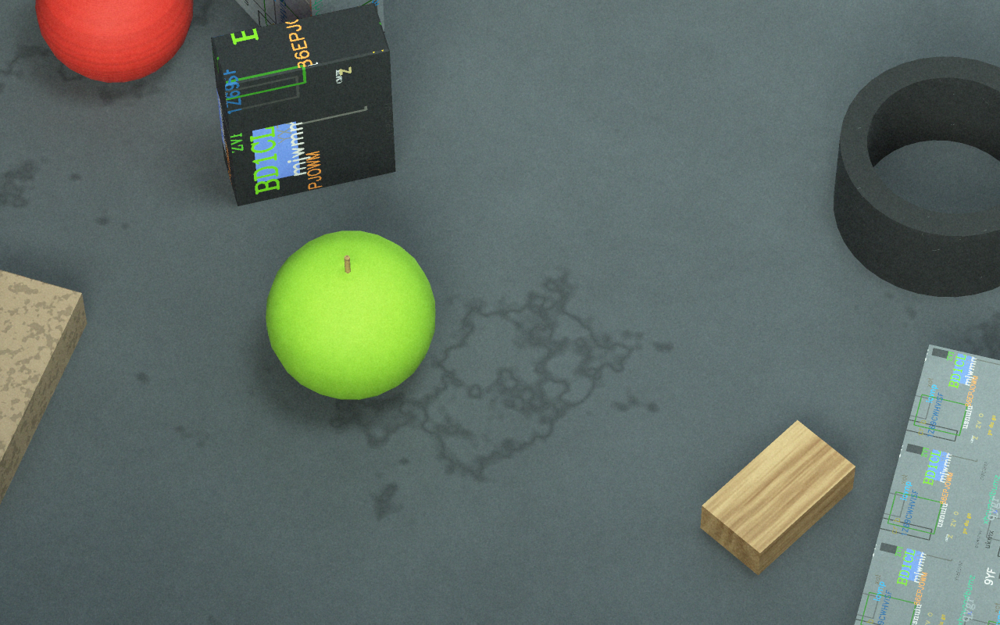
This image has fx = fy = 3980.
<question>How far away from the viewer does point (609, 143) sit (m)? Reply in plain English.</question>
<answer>The camera is 1.85 metres from point (609, 143).</answer>
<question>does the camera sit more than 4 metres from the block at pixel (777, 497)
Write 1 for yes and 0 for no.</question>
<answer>0</answer>
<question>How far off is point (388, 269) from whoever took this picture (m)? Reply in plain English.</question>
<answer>I'd say 1.73 metres.</answer>
